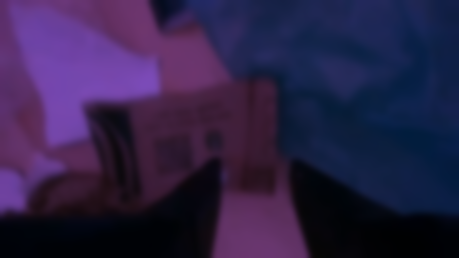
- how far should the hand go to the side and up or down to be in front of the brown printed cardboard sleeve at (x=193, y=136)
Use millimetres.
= left: 34 / up: 5
